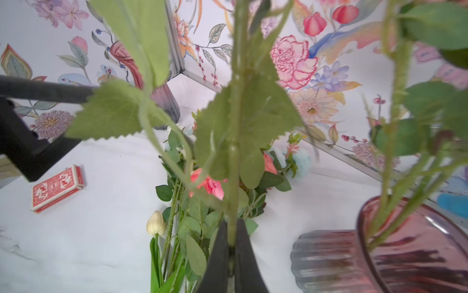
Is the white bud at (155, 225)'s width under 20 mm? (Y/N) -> N
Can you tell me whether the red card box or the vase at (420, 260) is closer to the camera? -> the vase
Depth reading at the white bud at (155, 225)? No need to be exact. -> 319 mm
